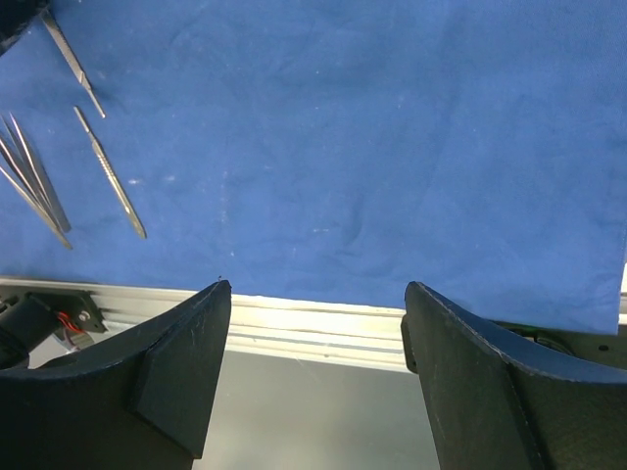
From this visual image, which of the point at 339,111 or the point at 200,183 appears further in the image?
the point at 200,183

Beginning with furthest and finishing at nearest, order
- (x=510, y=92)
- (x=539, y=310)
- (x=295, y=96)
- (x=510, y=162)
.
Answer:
(x=539, y=310) > (x=295, y=96) > (x=510, y=162) > (x=510, y=92)

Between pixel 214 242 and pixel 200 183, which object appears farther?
pixel 214 242

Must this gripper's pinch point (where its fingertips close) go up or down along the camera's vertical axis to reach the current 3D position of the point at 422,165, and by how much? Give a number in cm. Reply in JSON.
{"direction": "up", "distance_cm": 6.8}

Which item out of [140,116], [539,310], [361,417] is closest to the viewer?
[539,310]

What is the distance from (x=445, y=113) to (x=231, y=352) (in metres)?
0.367

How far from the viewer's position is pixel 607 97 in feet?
0.665

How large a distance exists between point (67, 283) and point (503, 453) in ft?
1.875

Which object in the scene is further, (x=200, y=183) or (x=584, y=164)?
(x=200, y=183)

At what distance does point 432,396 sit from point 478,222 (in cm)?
18.2

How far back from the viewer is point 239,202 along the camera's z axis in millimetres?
329

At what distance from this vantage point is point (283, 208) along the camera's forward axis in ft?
1.039

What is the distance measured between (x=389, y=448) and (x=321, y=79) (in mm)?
425

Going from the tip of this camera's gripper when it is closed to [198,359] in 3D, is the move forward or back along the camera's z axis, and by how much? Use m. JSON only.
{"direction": "back", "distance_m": 0.041}

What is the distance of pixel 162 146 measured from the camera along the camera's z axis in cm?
32.2

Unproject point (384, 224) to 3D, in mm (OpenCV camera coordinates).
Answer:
(48, -12, 294)

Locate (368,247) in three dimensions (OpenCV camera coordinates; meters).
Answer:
(0.038, 0.005, 0.311)

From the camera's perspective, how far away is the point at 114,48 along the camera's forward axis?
27.9cm

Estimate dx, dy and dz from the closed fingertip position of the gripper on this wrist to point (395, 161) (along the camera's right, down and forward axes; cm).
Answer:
(5.2, -7.2, 11.4)

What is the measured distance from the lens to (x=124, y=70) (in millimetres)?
286

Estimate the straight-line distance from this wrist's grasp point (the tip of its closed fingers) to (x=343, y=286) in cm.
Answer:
19.6

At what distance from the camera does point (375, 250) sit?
310mm

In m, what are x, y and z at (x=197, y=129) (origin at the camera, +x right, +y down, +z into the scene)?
(-0.097, -0.087, 0.301)

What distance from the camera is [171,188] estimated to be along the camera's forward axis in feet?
1.136

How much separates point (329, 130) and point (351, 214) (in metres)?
0.067

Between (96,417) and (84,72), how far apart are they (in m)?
0.326

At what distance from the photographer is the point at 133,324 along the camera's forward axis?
1.665ft
